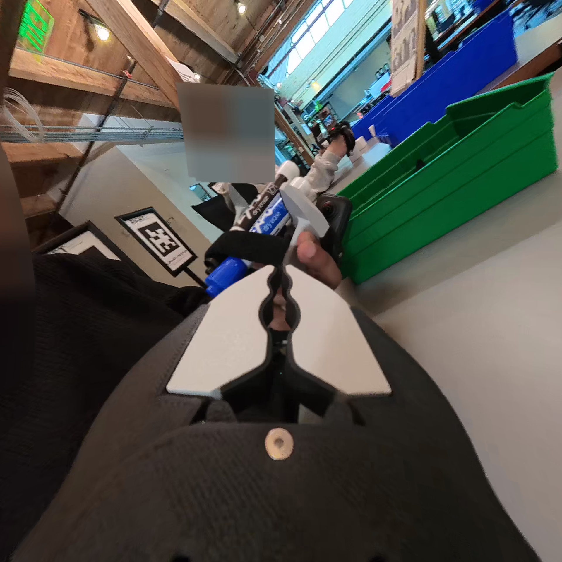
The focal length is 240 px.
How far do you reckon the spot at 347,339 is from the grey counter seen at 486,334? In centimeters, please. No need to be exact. About 19 centimetres
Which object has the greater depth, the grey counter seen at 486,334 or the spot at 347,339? The grey counter seen at 486,334
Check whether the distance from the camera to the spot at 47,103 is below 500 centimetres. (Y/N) Y
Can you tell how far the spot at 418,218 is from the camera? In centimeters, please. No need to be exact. About 31 centimetres
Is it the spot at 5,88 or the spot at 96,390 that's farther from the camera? The spot at 5,88
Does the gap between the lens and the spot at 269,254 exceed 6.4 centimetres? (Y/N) Y
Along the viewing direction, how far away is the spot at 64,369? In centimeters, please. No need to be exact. About 25 centimetres
